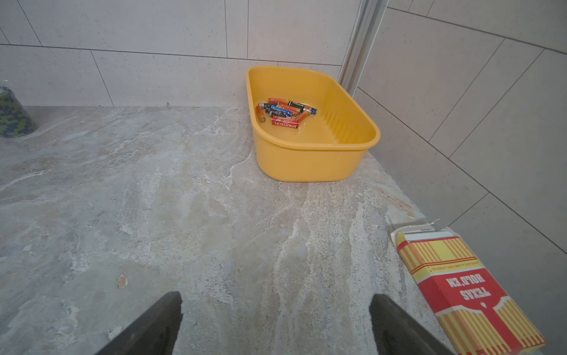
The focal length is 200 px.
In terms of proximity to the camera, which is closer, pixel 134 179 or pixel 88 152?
pixel 134 179

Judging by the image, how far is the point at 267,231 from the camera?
22.0cm

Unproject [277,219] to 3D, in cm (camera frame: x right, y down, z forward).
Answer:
(0.3, 3.4, 23.2)

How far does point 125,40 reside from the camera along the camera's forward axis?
321 millimetres

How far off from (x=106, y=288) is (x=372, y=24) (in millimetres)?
546

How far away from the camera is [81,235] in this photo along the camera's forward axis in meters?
0.194

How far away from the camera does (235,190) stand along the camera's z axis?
0.833ft

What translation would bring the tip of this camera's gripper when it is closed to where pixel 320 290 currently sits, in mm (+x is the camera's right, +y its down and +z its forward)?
(42, 38, 90)

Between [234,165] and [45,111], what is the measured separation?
331 millimetres

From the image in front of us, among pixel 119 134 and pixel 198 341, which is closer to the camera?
pixel 198 341

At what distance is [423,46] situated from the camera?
1.010ft

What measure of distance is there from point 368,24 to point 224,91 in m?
0.308

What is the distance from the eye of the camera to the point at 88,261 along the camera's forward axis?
0.180 m

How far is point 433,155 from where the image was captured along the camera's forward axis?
30.3 cm

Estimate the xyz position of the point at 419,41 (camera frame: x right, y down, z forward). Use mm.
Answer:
(227, -215, 312)

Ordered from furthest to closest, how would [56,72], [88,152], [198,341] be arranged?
[56,72] > [88,152] > [198,341]

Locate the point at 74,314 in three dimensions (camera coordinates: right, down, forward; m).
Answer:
(-0.154, 0.090, 0.153)

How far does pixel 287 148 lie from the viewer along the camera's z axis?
0.230 m

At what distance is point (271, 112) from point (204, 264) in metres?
0.295

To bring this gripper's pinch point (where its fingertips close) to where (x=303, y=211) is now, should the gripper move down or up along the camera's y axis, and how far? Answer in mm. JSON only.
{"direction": "up", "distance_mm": 24}

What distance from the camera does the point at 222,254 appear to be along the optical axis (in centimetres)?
19.7

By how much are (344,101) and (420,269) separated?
10.14 inches

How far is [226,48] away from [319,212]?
0.326m

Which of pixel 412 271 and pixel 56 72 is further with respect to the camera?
pixel 56 72

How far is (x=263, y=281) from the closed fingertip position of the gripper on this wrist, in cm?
9.5

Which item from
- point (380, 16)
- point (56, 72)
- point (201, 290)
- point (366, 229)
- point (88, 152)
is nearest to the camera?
point (201, 290)

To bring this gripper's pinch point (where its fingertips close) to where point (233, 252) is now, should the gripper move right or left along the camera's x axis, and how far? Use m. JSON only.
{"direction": "left", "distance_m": 0.042}
